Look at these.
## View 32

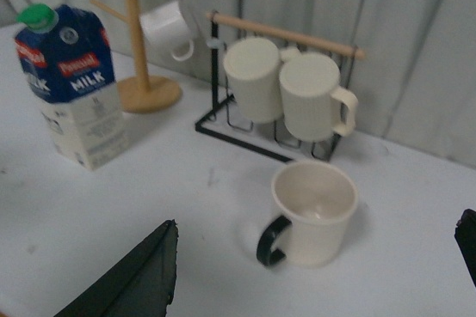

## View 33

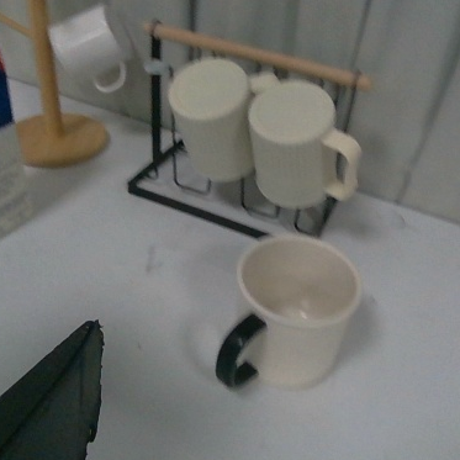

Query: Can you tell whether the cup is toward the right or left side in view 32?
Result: Right.
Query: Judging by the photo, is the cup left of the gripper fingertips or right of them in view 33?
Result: Right.
